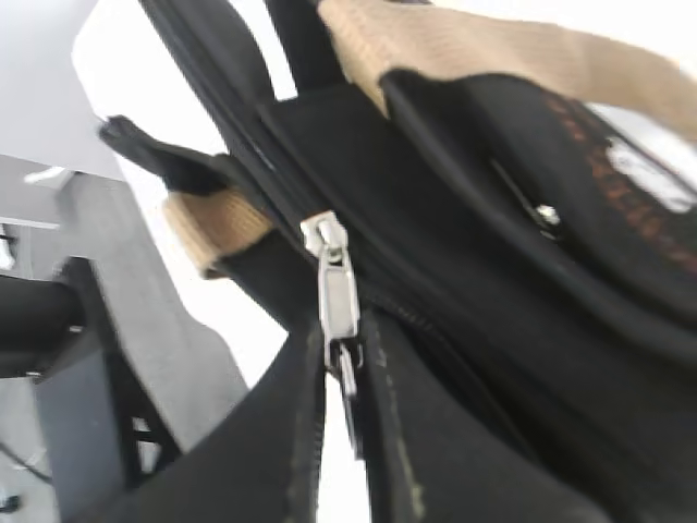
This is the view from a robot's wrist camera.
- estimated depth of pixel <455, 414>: 0.08 m.
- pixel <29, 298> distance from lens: 0.48 m.
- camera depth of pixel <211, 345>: 1.51 m.
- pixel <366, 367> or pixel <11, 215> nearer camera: Pixel <366, 367>.
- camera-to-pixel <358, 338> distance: 0.11 m.
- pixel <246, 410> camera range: 0.08 m.
